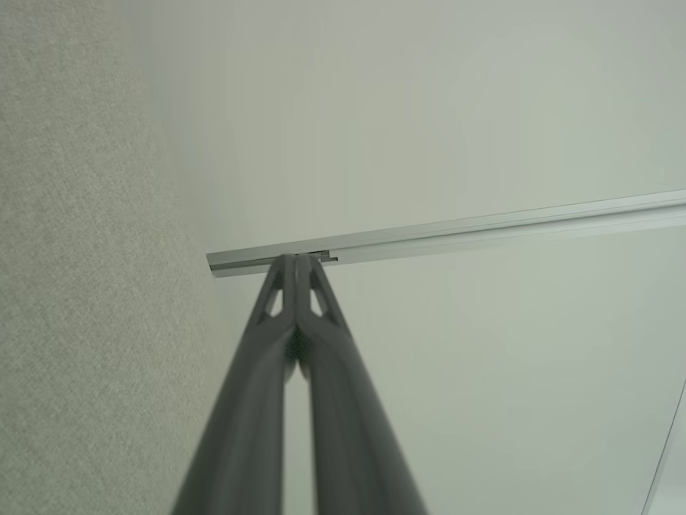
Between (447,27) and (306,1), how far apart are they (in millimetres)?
217

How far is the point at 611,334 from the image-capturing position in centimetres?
88.1

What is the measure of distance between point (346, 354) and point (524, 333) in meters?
0.905

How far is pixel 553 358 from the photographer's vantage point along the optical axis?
35.77 inches

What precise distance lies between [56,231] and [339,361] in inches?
7.88

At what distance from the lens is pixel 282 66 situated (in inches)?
23.45

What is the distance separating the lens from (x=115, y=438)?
0.222 m

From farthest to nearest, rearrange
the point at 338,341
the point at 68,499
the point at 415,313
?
the point at 415,313 → the point at 68,499 → the point at 338,341

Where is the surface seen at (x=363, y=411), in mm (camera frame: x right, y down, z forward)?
(3, 24, 63)

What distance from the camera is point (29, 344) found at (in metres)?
0.169

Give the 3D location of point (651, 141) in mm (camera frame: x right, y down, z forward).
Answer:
(529, -199, 685)

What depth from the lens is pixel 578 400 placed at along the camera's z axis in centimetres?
96.6

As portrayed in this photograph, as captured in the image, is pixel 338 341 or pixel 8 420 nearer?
pixel 338 341

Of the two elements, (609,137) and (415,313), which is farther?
(415,313)

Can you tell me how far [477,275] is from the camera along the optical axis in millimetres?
807

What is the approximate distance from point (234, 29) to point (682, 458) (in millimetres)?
1453

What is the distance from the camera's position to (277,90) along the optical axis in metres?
0.613

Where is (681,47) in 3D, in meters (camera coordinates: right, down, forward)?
(0.531, -0.329, 0.611)

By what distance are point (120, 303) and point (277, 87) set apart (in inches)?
18.99

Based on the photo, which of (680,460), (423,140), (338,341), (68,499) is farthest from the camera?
(680,460)

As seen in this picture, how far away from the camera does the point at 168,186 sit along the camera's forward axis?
1.154 feet

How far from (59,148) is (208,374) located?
0.802ft

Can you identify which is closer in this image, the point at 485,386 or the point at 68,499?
the point at 68,499
